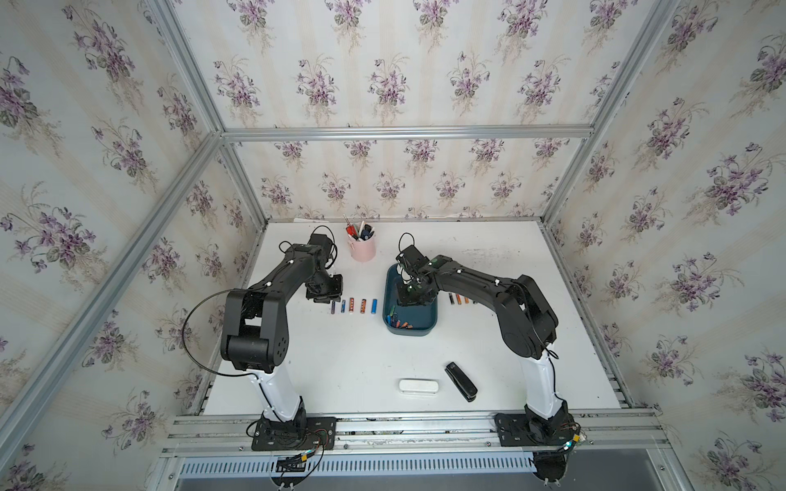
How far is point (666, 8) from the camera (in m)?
0.715
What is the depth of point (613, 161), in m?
0.930
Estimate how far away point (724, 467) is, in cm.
62.7
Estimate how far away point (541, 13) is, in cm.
76.2
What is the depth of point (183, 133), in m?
0.817
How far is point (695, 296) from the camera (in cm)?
69.9
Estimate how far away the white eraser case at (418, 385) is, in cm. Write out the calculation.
Edges: (398, 385), (439, 385)
Actual span ~ 10.7 cm
Apparent span = 439 - 398 = 41 px
Focal length ~ 300 px
Depth = focal length * actual span / apparent span = 300 * 10.7 / 41 = 78.3 cm
